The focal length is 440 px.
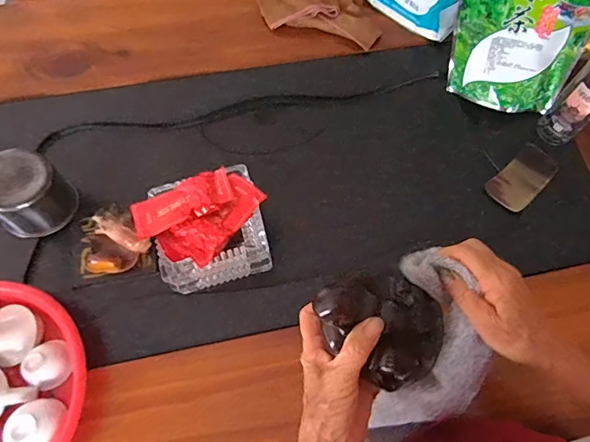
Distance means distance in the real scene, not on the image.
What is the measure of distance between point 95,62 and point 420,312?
0.609 metres

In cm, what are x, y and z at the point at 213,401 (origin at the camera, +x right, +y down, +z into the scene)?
(-9.0, 20.7, 53.7)

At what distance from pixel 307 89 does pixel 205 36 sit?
178 mm

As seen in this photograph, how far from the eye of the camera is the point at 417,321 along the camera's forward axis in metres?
0.368

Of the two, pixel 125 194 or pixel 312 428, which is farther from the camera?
pixel 125 194

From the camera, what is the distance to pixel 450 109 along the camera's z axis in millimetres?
625

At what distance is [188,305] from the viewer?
564 millimetres

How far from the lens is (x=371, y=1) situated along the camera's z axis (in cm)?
68.8

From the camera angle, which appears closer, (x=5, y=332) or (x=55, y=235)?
(x=5, y=332)

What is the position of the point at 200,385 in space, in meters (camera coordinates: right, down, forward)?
(-0.106, 0.190, 0.543)

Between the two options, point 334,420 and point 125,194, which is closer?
point 334,420

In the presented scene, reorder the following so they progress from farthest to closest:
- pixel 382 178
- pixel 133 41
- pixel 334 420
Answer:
pixel 133 41 > pixel 382 178 > pixel 334 420

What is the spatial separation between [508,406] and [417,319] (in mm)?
215

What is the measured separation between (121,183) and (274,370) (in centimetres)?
33.6

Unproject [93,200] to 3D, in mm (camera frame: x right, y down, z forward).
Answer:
(-269, -30, 645)

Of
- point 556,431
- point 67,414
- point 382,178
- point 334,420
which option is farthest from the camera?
point 382,178

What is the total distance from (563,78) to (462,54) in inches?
5.67

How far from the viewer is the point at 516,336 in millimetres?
338

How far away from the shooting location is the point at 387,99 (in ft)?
2.090

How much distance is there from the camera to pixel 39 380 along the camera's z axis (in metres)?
0.535

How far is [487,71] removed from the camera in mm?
582

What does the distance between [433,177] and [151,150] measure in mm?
407

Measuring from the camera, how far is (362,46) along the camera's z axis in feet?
2.194
